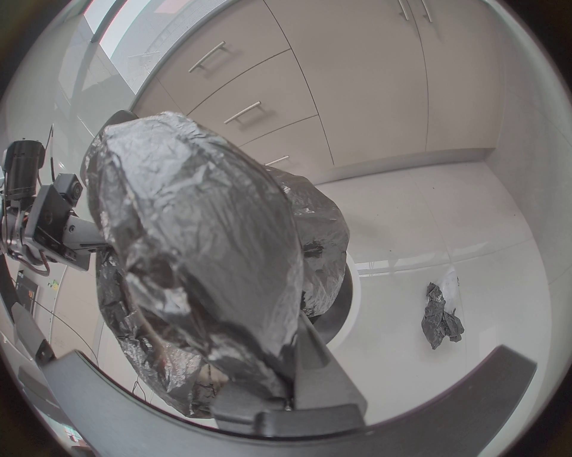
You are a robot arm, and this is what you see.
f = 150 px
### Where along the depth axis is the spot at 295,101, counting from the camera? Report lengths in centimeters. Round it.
In camera coordinates, the spot at 295,101 has a depth of 40 cm.

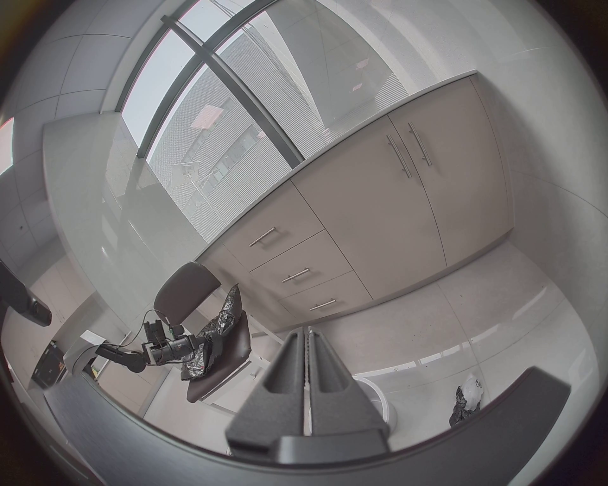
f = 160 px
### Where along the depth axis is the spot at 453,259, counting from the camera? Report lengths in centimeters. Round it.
In camera coordinates, the spot at 453,259 has a depth of 55 cm.

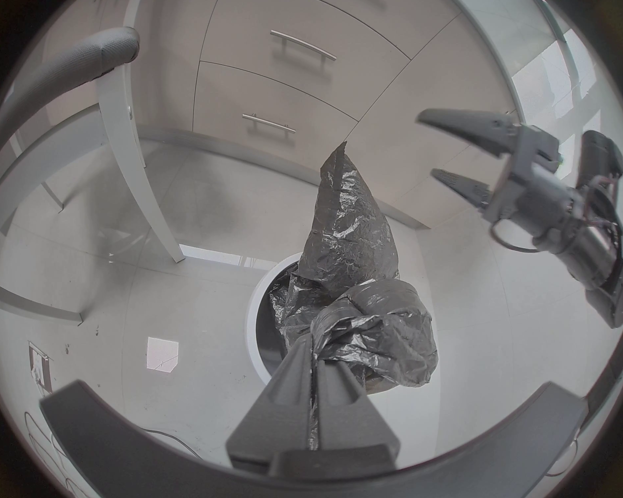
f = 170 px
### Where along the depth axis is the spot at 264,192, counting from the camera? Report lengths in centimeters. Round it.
In camera coordinates, the spot at 264,192 has a depth of 58 cm.

